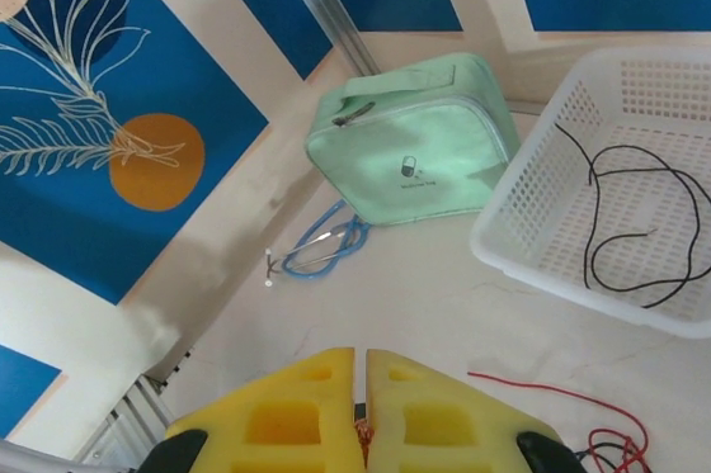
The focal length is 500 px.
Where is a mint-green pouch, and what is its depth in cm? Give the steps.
Pixel: (415, 142)
Opposite edges: (318, 168), (512, 120)
Size in the image = sqrt((512 - 318)^2 + (168 - 120)^2) = 200 px
Real size ≈ 26.4 cm
Depth = focal length * real size / size in the image = 500 * 26.4 / 200 = 66.0 cm
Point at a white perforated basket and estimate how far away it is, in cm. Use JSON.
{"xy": [690, 104], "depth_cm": 62.1}
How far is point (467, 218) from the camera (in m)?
0.731
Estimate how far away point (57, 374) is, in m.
0.778
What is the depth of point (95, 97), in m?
0.724
